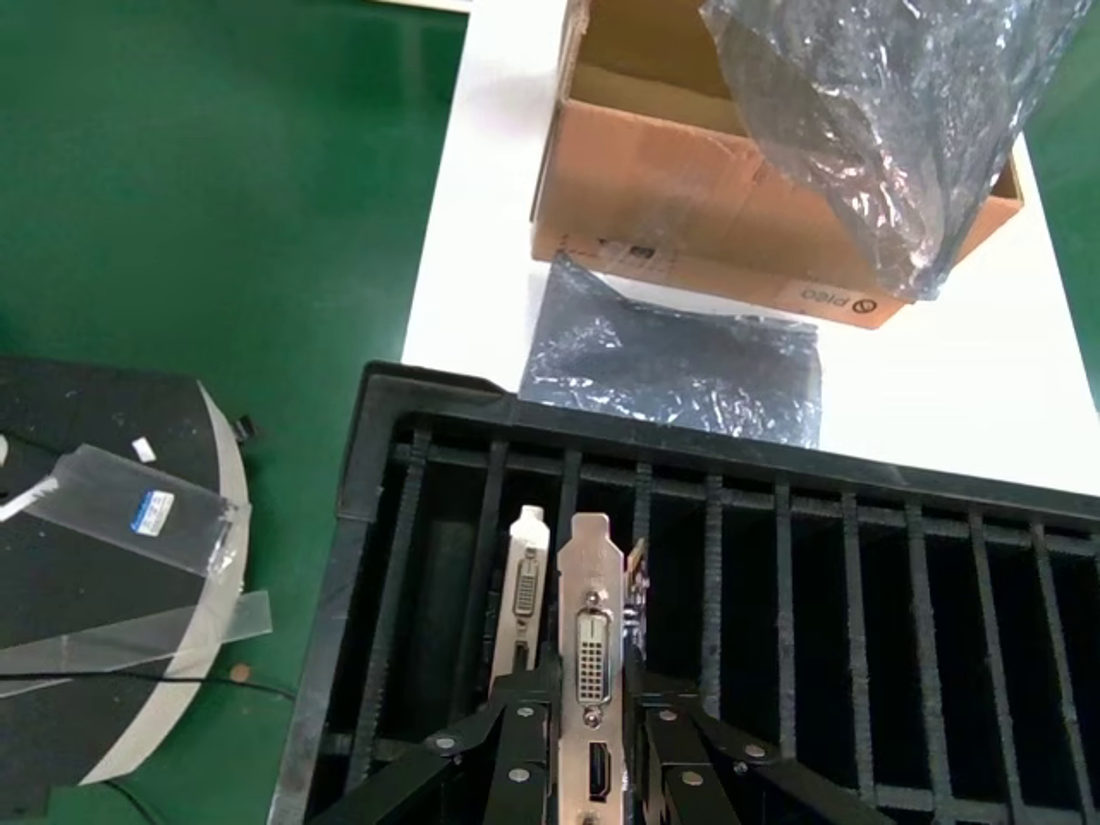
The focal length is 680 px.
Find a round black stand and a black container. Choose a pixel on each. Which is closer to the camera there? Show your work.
Round black stand: pixel (103, 568), depth ≈ 88.6 cm
Black container: pixel (860, 514), depth ≈ 38.0 cm
Comparison: 38.0 < 88.6
Closer: black container
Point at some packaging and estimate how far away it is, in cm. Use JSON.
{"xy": [894, 122], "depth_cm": 30.4}
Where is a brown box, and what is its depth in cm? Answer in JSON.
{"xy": [688, 224], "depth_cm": 48.9}
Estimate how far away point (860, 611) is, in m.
0.357
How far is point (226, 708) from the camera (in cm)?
105.6
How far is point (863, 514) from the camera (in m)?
0.380
